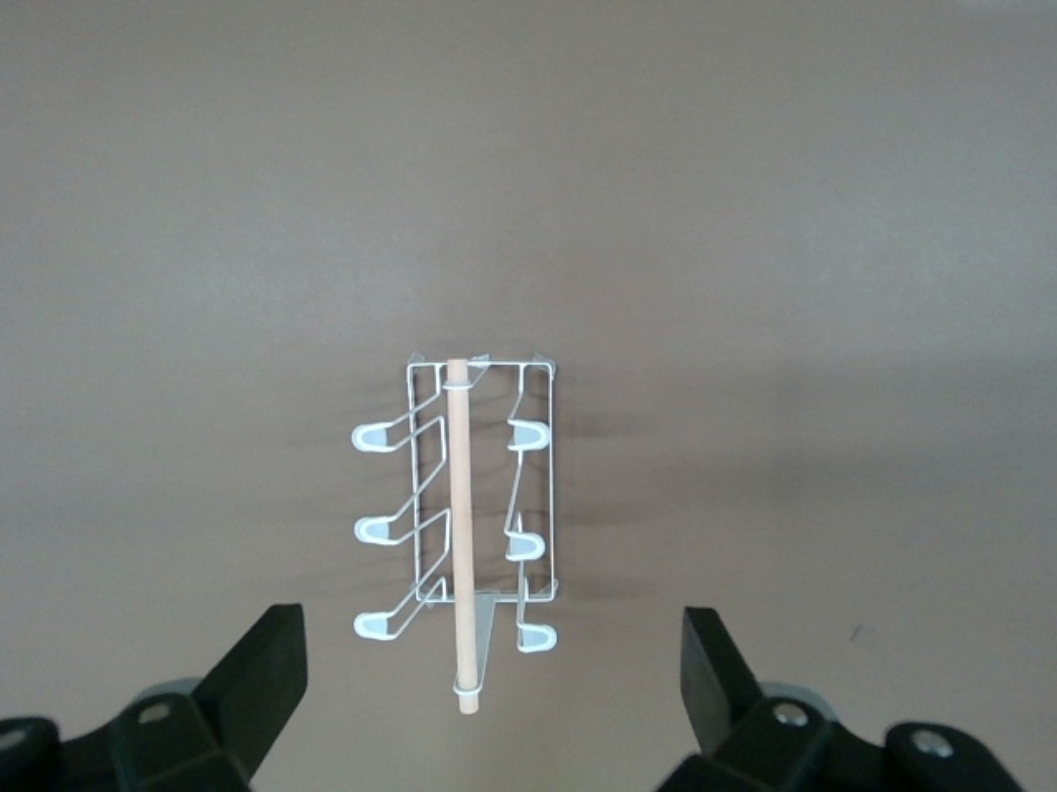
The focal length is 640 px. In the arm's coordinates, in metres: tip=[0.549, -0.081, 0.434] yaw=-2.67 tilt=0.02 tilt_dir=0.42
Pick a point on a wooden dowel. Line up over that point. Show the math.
Wooden dowel: at (456, 367)
Spot straight below the gripper: (530, 429)
Gap right in the image ≈ -0.042 m
Gap up in the image ≈ 0.064 m
Image right, in the arm's axes = (cos(yaw), sin(yaw)) = (cos(-2.67), sin(-2.67)) = (-0.891, -0.454)
Image up, in the arm's axes = (-sin(yaw), cos(yaw)) = (0.454, -0.891)
Move = gap right × image right + gap up × image up = -0.042 × (-0.891, -0.454) + 0.064 × (0.454, -0.891) = (0.066, -0.038) m
Target = tip + move = (0.549, -0.081) + (0.066, -0.038) = (0.615, -0.119) m
Distance to move = √(0.066² + (-0.038)²) = 0.076 m
Lined up to begin with (within 0.02 m)? 0.076 ≥ 0.02, so no
